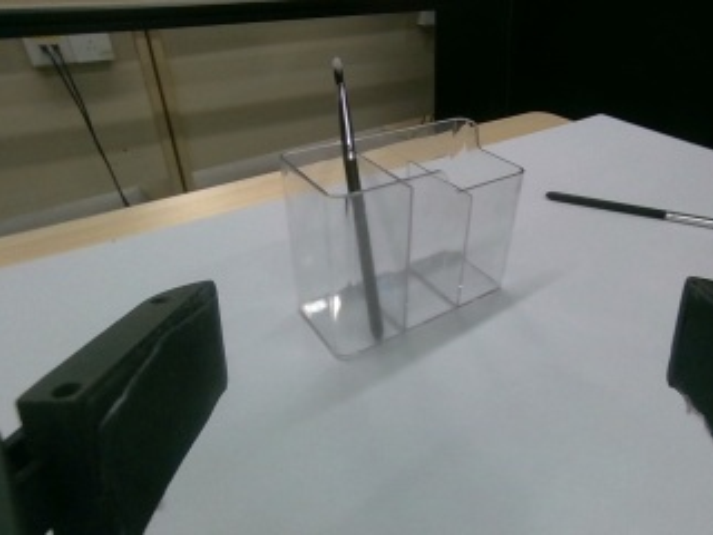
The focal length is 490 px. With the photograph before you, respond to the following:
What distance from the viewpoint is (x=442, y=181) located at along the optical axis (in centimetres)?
23.9

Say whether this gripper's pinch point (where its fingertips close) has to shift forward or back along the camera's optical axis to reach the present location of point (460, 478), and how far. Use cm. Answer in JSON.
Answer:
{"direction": "forward", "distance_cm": 9.7}

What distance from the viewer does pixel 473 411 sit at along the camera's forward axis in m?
0.238

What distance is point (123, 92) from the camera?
1294 millimetres

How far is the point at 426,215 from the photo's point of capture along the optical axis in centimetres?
24.4

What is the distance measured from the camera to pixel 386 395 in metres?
0.248

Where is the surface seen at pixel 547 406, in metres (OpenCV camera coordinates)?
(0.097, 0.071, 0.238)

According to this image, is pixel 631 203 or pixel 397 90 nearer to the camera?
pixel 631 203

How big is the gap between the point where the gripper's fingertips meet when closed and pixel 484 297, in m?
0.211

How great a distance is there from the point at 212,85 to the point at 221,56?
0.083m

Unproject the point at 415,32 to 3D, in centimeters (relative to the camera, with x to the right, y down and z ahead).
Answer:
(21.2, -83.6, 170.2)

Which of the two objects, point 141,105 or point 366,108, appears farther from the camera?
point 366,108

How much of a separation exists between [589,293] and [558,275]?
2.5cm

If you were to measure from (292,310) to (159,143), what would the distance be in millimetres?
1270

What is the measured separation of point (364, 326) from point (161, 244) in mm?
191

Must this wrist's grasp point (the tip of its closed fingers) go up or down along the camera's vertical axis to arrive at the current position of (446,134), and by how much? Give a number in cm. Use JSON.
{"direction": "up", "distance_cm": 9.1}

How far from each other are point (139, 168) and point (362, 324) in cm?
133.1

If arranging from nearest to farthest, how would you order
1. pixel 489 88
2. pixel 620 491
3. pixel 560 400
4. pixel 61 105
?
pixel 620 491, pixel 560 400, pixel 61 105, pixel 489 88

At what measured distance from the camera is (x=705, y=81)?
0.928 metres

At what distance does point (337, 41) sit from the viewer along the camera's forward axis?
1.554 metres

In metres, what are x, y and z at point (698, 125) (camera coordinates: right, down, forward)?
(0.732, -0.304, 0.967)

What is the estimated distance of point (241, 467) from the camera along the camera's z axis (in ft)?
0.716

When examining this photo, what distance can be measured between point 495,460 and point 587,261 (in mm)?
191

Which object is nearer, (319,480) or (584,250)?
(319,480)

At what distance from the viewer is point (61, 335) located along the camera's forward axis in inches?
11.53

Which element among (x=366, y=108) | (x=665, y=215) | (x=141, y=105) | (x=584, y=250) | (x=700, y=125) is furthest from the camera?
(x=366, y=108)

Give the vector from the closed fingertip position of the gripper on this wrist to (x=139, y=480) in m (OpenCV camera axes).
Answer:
(-0.049, 0.021, -0.045)
